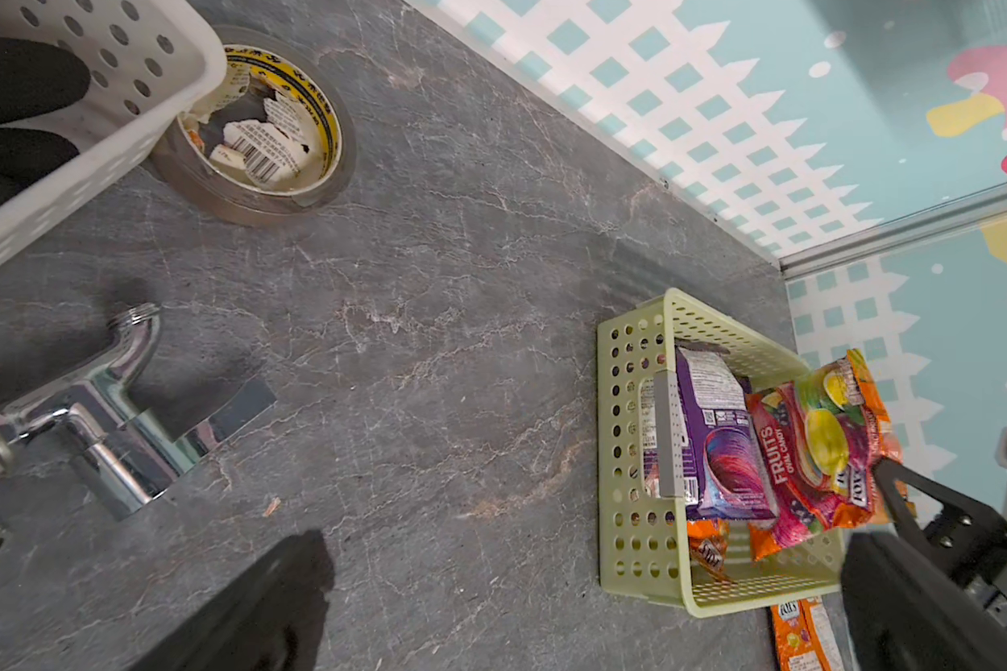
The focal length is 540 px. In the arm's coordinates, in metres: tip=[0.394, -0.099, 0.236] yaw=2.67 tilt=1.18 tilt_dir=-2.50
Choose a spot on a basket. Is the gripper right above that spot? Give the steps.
Basket: at (642, 531)
Where the gripper would land: (192, 581)
Offset right in the picture ≈ 0.256 m
Offset up in the picture ≈ 0.029 m
Picture right, in the arm's axes = (cos(yaw), sin(yaw)) = (cos(2.67), sin(2.67)) = (-0.891, 0.454)
Picture up, in the arm's axes = (-sin(yaw), cos(yaw)) = (-0.454, -0.891)
Move = offset right × picture right + offset up × picture up = 0.256 × (-0.891, 0.454) + 0.029 × (-0.454, -0.891) = (-0.241, 0.090) m
Target = tip + move = (0.394, -0.099) + (-0.241, 0.090) = (0.153, -0.009) m
Distance to move = √((-0.241)² + 0.090²) = 0.257 m
Lined up (within 0.02 m)? 0.257 ≥ 0.02, so no
